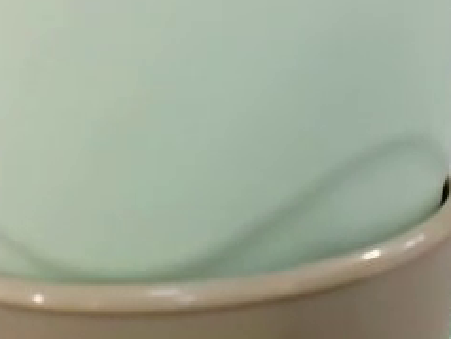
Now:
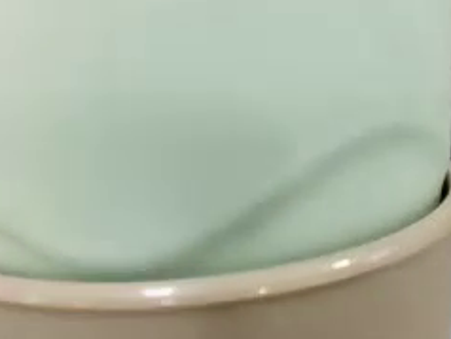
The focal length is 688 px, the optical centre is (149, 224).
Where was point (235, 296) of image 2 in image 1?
moved
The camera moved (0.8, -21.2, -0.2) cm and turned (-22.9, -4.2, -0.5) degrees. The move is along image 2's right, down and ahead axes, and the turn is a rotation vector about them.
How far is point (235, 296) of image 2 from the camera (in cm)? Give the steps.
Match in image 1: it moved, so can't triangulate
Estimated depth ≈ 6.4 cm
